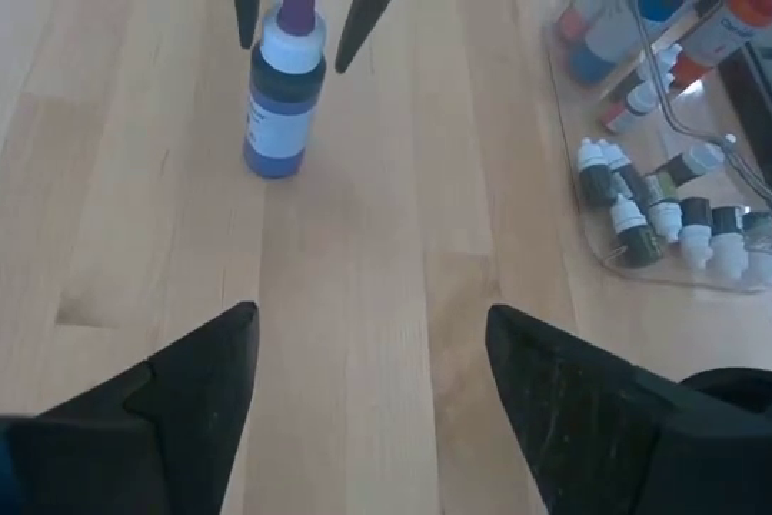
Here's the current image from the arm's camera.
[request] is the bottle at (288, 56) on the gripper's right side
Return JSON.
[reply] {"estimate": false}
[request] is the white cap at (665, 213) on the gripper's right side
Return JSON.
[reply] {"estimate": true}
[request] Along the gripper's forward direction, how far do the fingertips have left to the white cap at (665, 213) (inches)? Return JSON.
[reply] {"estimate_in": 7.1}
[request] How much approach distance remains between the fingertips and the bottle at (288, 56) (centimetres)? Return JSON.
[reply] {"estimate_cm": 11.7}
